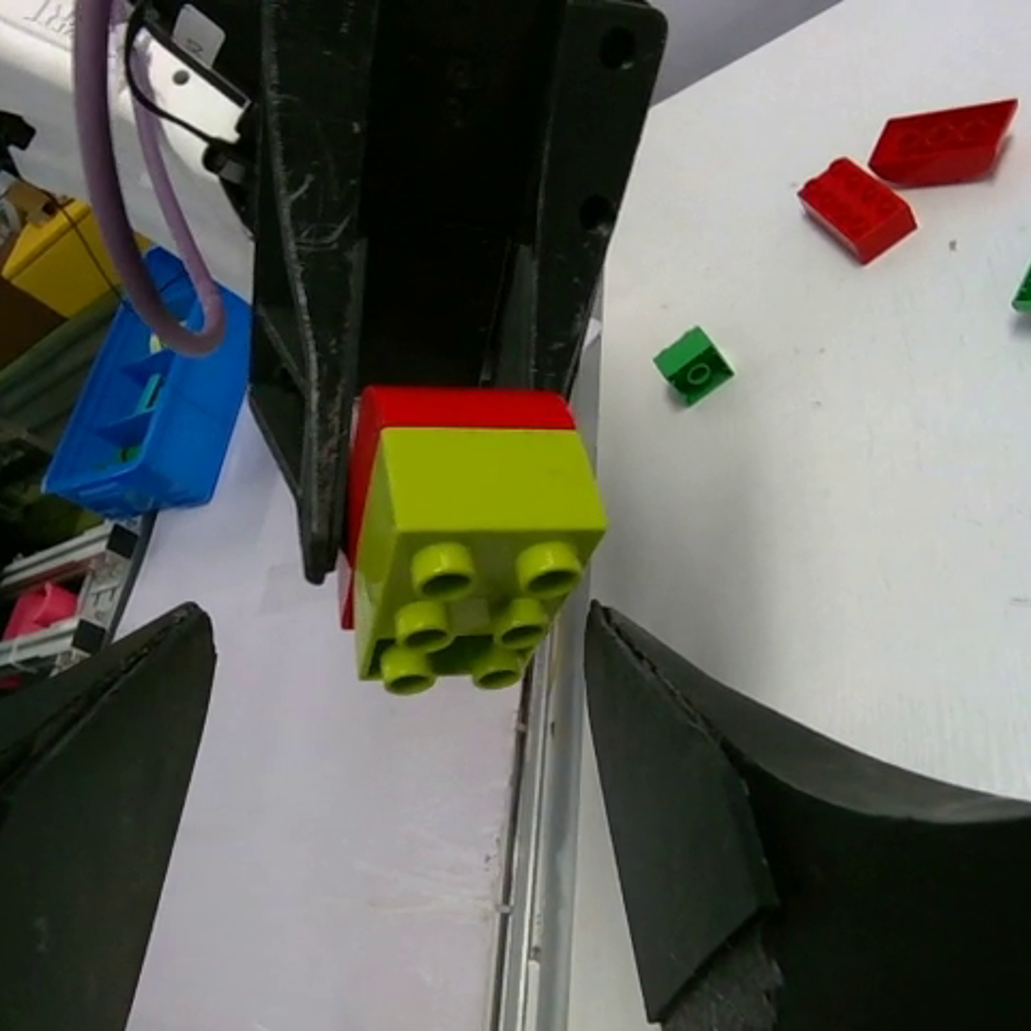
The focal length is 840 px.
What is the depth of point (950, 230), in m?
0.435
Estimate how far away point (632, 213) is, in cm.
61.5
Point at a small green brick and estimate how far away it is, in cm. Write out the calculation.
Pixel: (694, 364)
Edge pixels: (671, 383), (716, 350)
Apparent span = √((716 − 671)² + (383 − 350)²) = 56 px
True span ≈ 3.1 cm
Distance = focal length × true span / apparent span = 840 × 3.1 / 56 = 46.5 cm
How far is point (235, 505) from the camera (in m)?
0.794
